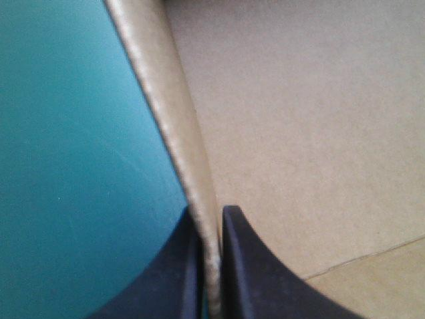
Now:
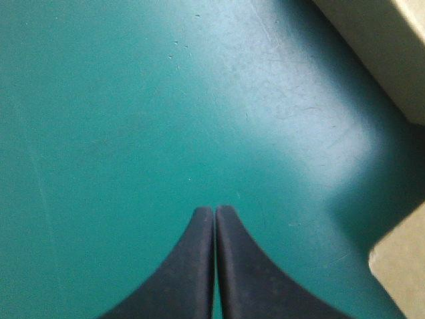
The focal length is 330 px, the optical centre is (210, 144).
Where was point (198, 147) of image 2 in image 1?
out of view
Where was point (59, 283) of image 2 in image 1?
out of view
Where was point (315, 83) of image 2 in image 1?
out of view
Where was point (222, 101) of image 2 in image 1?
out of view
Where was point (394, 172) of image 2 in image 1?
out of view
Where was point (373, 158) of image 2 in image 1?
out of view
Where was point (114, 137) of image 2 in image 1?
out of view
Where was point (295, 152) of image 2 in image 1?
out of view
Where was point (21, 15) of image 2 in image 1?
out of view
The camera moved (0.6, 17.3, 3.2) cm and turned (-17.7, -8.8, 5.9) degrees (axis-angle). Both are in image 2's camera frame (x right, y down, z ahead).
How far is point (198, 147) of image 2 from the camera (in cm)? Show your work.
In image 1: out of view, so can't triangulate
Depth ≈ 28.7 cm
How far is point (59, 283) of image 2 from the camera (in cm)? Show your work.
In image 1: out of view, so can't triangulate
Depth ≈ 31.1 cm
